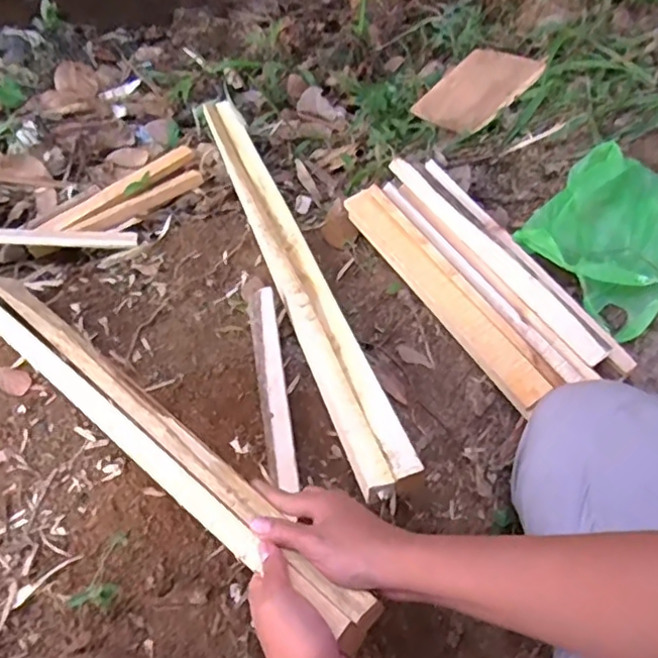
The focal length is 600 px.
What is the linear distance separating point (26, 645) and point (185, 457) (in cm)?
32.2

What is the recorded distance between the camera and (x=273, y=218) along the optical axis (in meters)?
0.953

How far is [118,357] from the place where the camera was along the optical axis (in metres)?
0.801

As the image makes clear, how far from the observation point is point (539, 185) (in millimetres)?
903

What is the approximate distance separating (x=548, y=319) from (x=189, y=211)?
2.282 ft

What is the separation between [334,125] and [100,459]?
0.840 meters

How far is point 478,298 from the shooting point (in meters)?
0.776

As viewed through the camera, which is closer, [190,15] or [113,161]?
[113,161]

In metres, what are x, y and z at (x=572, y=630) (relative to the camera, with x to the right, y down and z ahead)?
(0.171, 0.211, 0.419)

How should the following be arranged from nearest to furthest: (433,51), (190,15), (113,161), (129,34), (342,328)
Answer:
(342,328) → (113,161) → (433,51) → (129,34) → (190,15)

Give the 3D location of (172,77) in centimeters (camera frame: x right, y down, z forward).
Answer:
(-38.4, -61.6, 146.7)

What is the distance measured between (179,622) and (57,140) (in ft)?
3.438

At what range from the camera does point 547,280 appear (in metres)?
0.765

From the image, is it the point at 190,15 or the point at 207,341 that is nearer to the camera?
the point at 207,341

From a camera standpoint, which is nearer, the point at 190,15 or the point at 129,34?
the point at 129,34

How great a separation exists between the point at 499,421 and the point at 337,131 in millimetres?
727

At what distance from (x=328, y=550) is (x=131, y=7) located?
6.395ft

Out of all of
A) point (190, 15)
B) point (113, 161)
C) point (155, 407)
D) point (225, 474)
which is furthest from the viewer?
point (190, 15)

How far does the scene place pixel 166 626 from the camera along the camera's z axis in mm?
675

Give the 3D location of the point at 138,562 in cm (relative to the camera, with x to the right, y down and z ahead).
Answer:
(-22.1, 27.2, 69.7)

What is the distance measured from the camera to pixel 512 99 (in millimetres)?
1004

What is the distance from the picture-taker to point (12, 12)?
190.3 cm

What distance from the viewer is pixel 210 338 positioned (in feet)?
2.648
